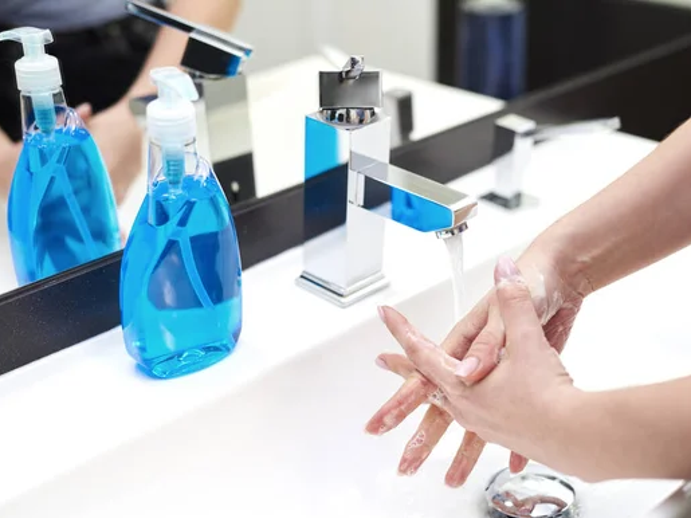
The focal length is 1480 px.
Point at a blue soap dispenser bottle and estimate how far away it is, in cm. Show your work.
Pixel: (179, 247)
Endpoints: (173, 67), (181, 373)
Size in pixels = √((181 − 173)² + (373 − 67)²) = 306 px
True size ≈ 20.1 cm
Distance from the camera = focal length × true size ÷ size in pixels = 1480 × 20.1 ÷ 306 = 97.2 cm
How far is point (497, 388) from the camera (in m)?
0.917
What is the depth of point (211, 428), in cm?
98.7
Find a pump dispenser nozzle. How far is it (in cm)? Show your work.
Pixel: (172, 117)
Endpoints: (172, 67), (175, 181)
Size in pixels = √((175 − 172)² + (181 − 67)²) = 114 px
True size ≈ 7.2 cm
Distance from the camera = focal length × true size ÷ size in pixels = 1480 × 7.2 ÷ 114 = 93.5 cm
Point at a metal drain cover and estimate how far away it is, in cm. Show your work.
Pixel: (530, 501)
Endpoints: (486, 495), (573, 506)
Size in pixels = √((573 − 486)² + (506 − 495)²) = 88 px
True size ≈ 6.1 cm
Distance from the camera = focal length × true size ÷ size in pixels = 1480 × 6.1 ÷ 88 = 102.6 cm
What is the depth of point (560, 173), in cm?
130.9
